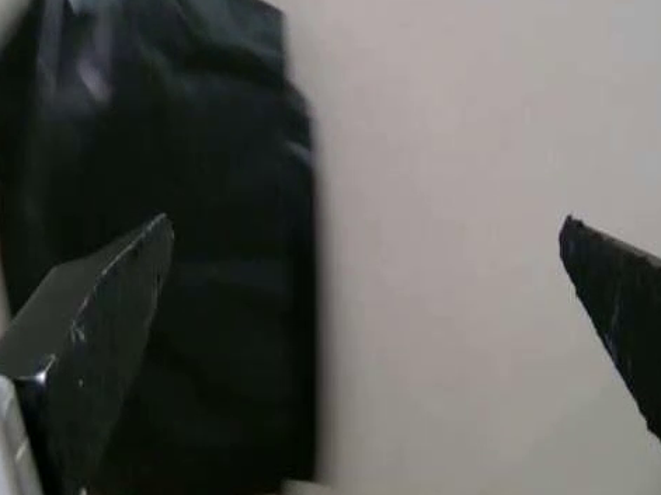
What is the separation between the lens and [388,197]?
1.275 ft

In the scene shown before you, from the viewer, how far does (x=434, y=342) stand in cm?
41.7

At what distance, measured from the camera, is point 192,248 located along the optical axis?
38.2 cm

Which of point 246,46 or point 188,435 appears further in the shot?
point 188,435

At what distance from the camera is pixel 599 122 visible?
359mm

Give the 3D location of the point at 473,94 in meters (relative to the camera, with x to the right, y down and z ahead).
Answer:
(0.114, -0.092, 0.362)

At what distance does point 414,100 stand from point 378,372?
18.9 cm

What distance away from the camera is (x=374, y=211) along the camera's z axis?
39.3cm

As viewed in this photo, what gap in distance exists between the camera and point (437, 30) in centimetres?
35.3

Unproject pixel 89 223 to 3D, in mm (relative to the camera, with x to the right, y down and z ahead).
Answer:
(-209, -16, 385)

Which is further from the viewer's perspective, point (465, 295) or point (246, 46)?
point (465, 295)

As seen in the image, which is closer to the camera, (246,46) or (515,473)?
(246,46)

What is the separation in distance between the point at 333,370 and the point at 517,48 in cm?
26.1

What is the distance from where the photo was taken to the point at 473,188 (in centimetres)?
38.0

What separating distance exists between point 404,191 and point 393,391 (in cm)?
14.5

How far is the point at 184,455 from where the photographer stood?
424mm

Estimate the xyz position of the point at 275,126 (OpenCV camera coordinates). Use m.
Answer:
(-0.042, -0.070, 0.348)

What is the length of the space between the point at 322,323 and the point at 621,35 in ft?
0.968

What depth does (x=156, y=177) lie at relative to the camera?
357 millimetres

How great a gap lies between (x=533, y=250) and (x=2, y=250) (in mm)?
471

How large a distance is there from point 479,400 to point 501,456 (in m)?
0.051
